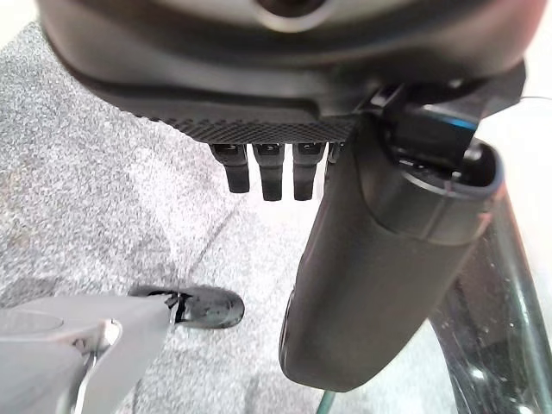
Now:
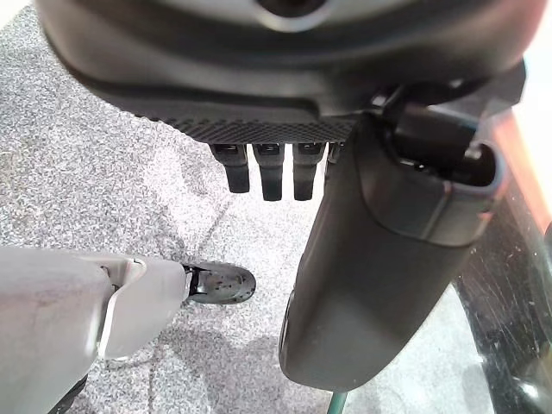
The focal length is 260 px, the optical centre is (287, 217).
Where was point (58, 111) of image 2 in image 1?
[57, 130]
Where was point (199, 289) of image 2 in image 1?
[186, 316]
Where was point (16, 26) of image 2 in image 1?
[20, 42]
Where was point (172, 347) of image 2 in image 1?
[157, 372]
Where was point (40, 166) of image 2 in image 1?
[37, 185]
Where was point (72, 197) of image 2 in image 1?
[66, 218]
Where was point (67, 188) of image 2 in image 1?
[63, 208]
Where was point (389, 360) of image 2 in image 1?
on the gripper
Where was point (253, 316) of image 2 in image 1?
[240, 342]
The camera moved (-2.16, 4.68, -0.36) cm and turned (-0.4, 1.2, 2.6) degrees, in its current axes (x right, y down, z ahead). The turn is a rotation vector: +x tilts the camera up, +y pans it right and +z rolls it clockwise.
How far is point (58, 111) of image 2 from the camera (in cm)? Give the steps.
Match in image 1: (57, 130)
Lens distortion: small
Corrected for the turn = (57, 130) rotated by (0.4, -1.2, -2.6) degrees = (43, 137)
Parallax in y = 137 - 111 = 26 px
Pixels from centre = 137 - 217 = -80 px
Depth = (focal length * move down - pixels from centre * move ahead) / parallax = (260 * 4.68 - (-80) * (-0.36)) / 26 = (1216.8 - 28.8) / 26 = 1188 / 26 = 45.7 cm
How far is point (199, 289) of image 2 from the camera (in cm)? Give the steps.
Match in image 1: (186, 316)
Lens distortion: small
Corrected for the turn = (186, 316) rotated by (0.4, -1.2, -2.6) degrees = (185, 319)
Parallax in y = 319 - 289 = 30 px
Pixels from centre = 319 - 217 = 102 px
Depth = (focal length * move down - pixels from centre * move ahead) / parallax = (260 * 4.68 - 102 * (-0.36)) / 30 = (1216.8 - (-36.72)) / 30 = 1253.52 / 30 = 41.8 cm
